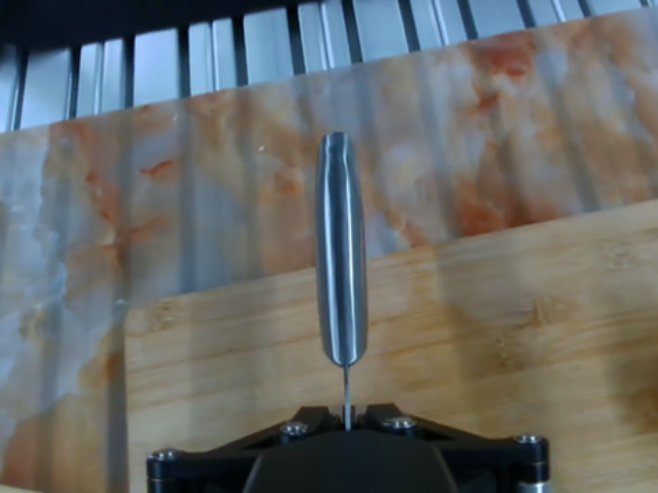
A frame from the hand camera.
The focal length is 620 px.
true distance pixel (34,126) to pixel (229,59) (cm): 14.1
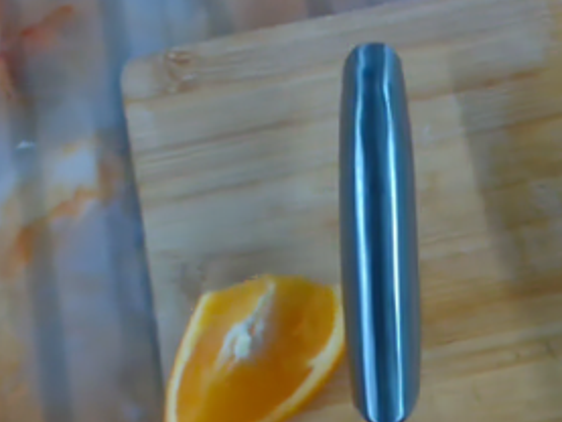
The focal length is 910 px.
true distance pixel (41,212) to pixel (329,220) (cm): 11.1
